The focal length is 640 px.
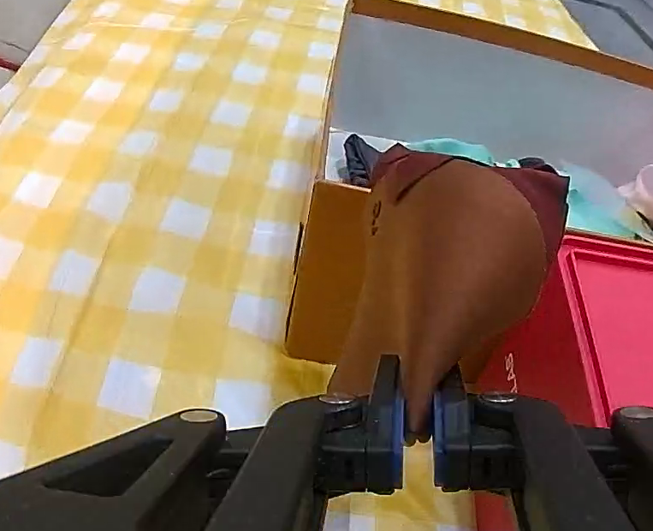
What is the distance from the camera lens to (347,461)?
0.316ft

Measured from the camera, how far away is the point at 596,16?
6.235ft

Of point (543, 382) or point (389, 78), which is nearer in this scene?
point (543, 382)

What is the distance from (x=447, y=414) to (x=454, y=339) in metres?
0.023

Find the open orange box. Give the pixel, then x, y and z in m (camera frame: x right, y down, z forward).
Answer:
(602,67), at (0.192, -0.139, 0.405)

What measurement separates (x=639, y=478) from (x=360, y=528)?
8.11 inches

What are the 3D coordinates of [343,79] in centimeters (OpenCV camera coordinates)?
(1.0, -13.0, 43.4)

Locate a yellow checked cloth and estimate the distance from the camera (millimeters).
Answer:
(80, 161), 402 millimeters

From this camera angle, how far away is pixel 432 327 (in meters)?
0.127

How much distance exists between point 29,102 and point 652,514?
18.81 inches

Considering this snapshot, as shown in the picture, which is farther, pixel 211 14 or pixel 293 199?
pixel 211 14

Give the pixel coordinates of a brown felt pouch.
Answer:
[452,264]

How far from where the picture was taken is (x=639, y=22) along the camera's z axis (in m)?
1.960

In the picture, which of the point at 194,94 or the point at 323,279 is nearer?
the point at 323,279

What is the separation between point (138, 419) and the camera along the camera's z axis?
286 millimetres

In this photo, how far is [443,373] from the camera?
0.122 meters

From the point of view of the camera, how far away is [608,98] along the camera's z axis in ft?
1.381

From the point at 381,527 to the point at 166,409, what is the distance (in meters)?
0.112

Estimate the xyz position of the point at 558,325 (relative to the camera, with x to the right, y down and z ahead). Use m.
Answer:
(0.087, 0.023, 0.230)

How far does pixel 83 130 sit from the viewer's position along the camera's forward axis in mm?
426
